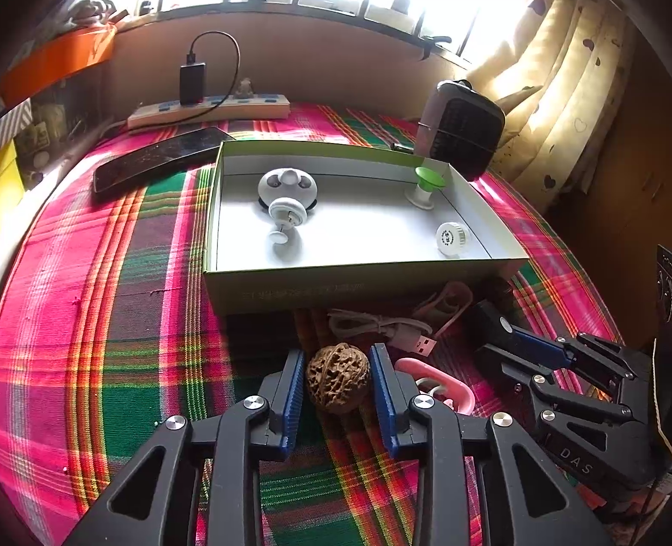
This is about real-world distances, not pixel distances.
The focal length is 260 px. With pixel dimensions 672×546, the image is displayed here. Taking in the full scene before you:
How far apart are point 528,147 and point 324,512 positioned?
0.906m

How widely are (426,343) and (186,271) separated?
0.147 m

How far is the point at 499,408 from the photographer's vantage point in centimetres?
12.7

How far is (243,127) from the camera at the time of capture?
0.299m

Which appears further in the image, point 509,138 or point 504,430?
point 509,138

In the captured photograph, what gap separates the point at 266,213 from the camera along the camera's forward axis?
187 millimetres

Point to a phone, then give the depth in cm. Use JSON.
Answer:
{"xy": [162, 159], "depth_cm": 20.0}

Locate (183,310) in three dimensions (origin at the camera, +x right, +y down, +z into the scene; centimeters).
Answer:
(-8.4, 2.0, 12.7)

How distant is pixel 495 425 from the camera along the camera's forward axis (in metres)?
0.059

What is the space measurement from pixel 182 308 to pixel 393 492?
14.4cm

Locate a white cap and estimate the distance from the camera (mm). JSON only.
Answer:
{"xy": [453, 238], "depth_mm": 193}

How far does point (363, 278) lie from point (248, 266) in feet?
0.228

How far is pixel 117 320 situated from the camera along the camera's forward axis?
110 millimetres

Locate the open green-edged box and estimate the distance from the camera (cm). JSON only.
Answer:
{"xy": [294, 285], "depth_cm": 12.5}

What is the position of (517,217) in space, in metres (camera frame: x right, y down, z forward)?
(0.276, -0.088, 0.328)

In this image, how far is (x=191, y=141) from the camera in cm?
23.1

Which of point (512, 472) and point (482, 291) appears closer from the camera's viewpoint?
point (512, 472)

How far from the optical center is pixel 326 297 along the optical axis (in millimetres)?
140

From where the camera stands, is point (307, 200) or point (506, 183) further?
point (506, 183)

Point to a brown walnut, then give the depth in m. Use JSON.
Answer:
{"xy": [337, 377], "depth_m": 0.102}

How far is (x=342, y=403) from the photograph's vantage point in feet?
0.321
